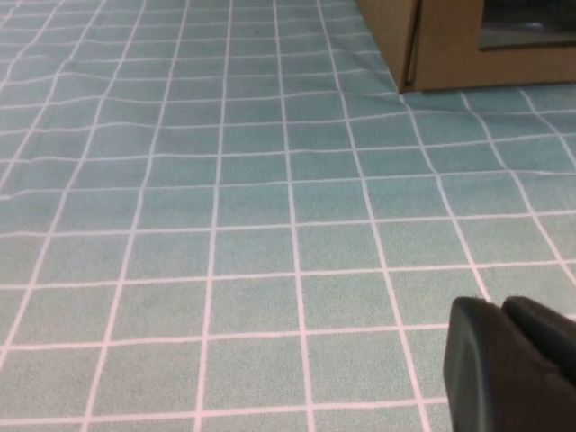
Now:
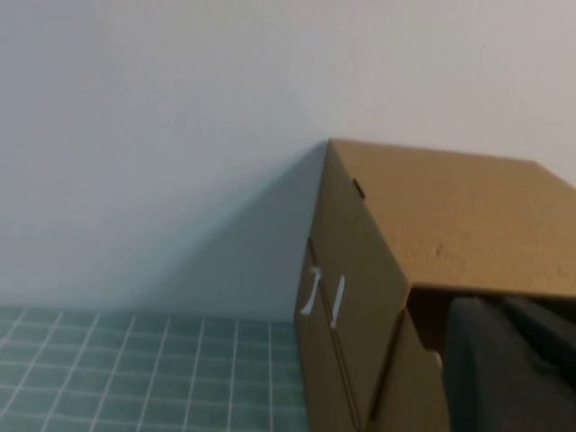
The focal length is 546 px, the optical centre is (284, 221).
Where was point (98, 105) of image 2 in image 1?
out of view
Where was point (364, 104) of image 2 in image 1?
out of view
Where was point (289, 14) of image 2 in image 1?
out of view
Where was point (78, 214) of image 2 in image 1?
out of view
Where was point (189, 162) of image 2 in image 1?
out of view
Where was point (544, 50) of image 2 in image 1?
out of view
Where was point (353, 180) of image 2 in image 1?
out of view
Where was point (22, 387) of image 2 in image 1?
[46, 27]
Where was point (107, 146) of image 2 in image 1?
out of view
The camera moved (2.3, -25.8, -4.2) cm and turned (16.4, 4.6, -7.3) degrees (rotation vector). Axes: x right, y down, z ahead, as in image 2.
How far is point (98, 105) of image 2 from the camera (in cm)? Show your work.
Match in image 1: out of view, so can't triangulate
Depth by eye ≈ 65.3 cm
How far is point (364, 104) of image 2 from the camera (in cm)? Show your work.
Match in image 1: out of view, so can't triangulate
Depth by eye ≈ 67.1 cm
